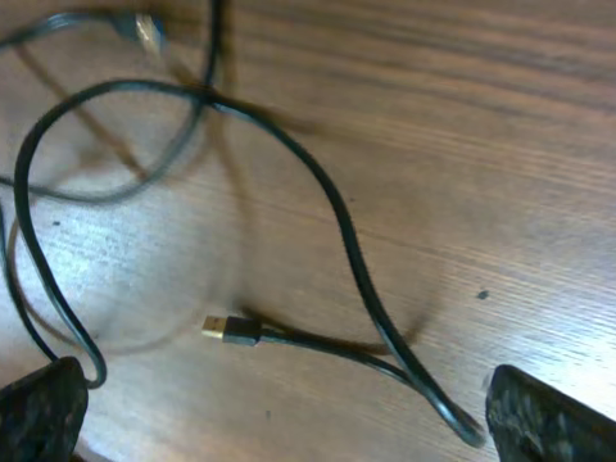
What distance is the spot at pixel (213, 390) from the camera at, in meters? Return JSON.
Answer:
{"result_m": 0.264}
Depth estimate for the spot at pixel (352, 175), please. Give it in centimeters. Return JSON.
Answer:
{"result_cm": 20.4}
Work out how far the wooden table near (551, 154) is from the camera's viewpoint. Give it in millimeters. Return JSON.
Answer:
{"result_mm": 177}
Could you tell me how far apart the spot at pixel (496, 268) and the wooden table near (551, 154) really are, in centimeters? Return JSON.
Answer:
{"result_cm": 5.4}
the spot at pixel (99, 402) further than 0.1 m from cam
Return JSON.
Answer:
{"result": true}
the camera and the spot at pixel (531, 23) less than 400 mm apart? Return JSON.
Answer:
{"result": true}
